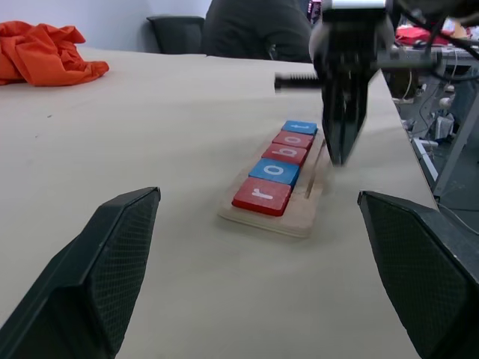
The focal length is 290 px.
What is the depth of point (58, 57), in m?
0.431
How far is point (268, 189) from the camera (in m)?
0.193
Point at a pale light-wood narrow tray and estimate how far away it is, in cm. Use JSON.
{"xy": [295, 224], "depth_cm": 17.5}
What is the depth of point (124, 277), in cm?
7.0
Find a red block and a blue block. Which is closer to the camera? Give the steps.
Red block: at (262, 196), depth ≈ 18.7 cm
Blue block: at (270, 170), depth ≈ 21.3 cm
Comparison: 18.7 < 21.3
Closer: red block
